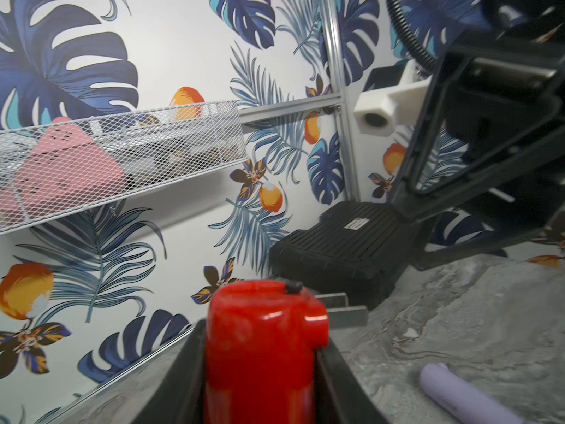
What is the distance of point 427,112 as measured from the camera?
13.8 centimetres

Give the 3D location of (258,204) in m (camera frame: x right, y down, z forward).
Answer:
(-0.066, -0.021, 0.612)

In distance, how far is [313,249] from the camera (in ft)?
1.824

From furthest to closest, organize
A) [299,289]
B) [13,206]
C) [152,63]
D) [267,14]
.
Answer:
1. [267,14]
2. [152,63]
3. [13,206]
4. [299,289]

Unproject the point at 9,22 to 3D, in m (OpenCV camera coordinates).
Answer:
(-0.421, -0.273, 0.313)

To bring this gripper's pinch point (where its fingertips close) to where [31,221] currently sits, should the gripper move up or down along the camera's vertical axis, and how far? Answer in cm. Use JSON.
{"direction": "up", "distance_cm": 3.4}

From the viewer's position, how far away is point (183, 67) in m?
0.472

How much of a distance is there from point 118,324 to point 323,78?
0.789m

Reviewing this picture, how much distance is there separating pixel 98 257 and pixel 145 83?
0.324 m

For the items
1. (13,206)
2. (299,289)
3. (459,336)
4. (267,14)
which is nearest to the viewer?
(299,289)

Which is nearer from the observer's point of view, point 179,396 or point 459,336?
point 179,396

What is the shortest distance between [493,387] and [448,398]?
0.231ft

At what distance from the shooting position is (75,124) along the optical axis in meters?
0.283

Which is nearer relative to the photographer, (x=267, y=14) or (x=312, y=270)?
(x=312, y=270)

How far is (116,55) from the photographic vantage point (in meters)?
0.399

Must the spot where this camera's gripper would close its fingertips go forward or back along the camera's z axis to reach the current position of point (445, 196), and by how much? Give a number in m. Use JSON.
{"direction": "forward", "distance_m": 0.025}

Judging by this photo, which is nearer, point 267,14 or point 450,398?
point 450,398

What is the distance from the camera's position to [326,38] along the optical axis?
2.299 feet

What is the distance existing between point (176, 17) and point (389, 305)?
68.1 cm

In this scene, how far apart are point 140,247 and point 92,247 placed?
0.079m

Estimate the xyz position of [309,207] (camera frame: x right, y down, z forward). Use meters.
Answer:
(0.077, -0.016, 0.726)

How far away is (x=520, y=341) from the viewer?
371mm

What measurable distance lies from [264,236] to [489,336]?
44.4 centimetres

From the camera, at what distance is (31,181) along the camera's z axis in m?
0.263

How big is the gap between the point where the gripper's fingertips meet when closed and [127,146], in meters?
0.338

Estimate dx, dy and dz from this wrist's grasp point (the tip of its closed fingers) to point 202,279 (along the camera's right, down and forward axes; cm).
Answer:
(-17.6, 9.7, 43.8)

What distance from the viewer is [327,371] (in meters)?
0.074
